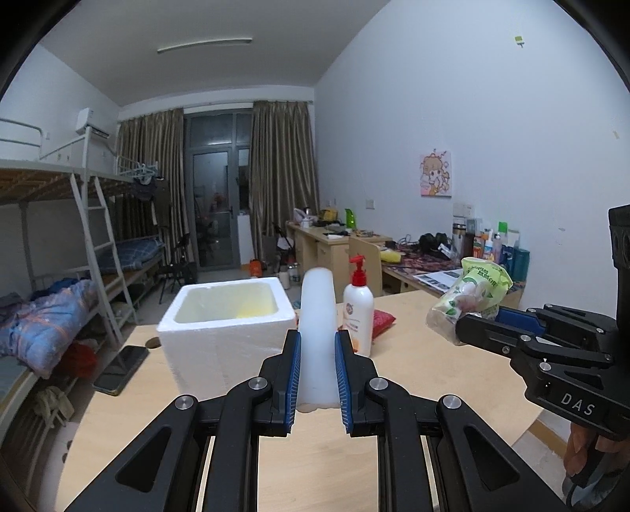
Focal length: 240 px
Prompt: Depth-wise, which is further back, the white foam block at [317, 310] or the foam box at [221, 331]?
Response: Looks like the foam box.

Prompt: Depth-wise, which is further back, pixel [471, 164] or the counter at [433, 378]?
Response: Looks like pixel [471, 164].

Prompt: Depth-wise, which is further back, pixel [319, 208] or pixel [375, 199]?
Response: Looks like pixel [319, 208].

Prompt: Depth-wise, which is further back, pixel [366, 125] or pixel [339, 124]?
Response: Looks like pixel [339, 124].

